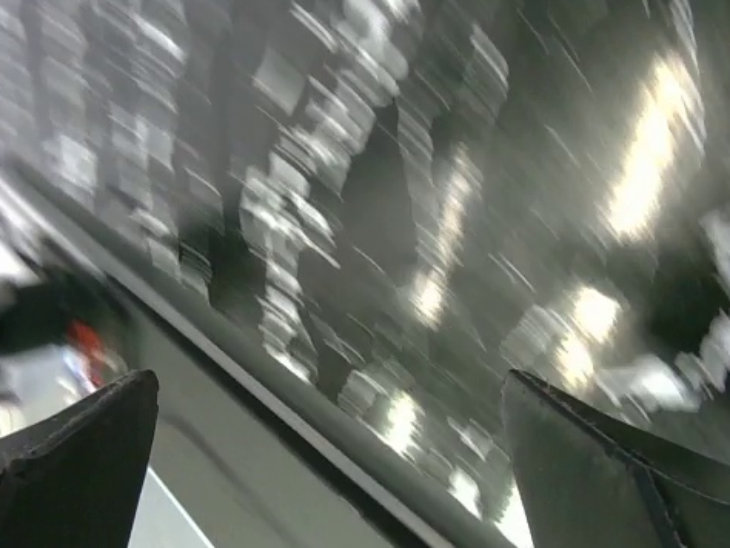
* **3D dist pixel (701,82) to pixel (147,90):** 288 mm
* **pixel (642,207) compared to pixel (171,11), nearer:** pixel (642,207)
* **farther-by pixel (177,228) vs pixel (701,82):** 198 mm
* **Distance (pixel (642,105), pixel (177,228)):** 258 mm
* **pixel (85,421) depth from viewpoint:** 106 mm
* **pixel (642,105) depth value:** 154 mm
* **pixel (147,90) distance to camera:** 341 mm
